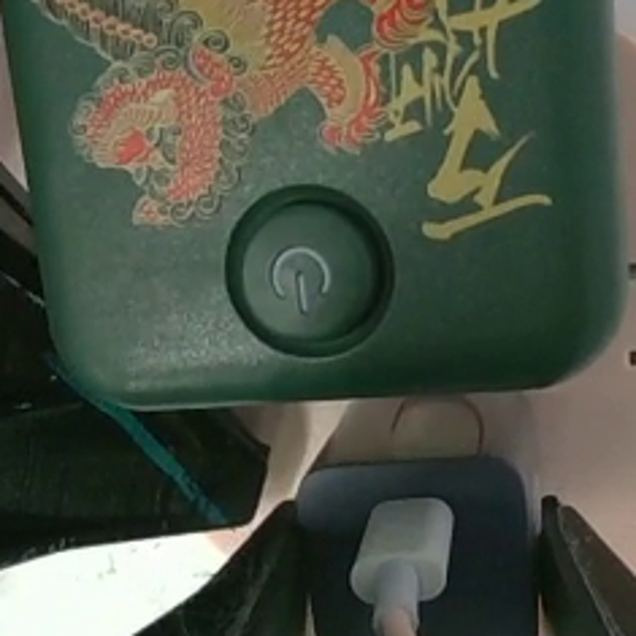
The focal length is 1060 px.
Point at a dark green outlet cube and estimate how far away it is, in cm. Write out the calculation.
Location: (312, 39)
Edge pixels: (22, 133), (611, 49)
Apparent span = √((611 − 22)² + (133 − 49)²) = 595 px
Real span ≈ 5.5 cm
Depth = focal length × real span ÷ apparent span = 1060 × 5.5 ÷ 595 = 9.8 cm
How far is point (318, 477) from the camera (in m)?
0.134
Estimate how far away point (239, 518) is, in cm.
15.5
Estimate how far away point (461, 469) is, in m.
0.132
